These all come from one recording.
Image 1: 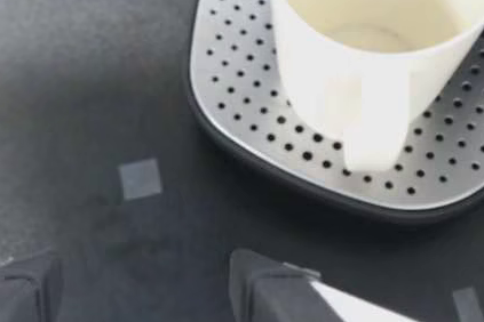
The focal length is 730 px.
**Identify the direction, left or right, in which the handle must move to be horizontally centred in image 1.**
left

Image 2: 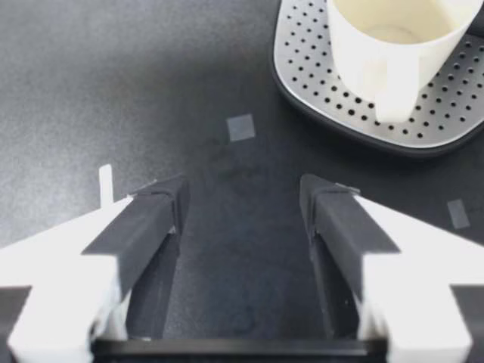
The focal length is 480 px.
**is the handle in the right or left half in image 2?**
right

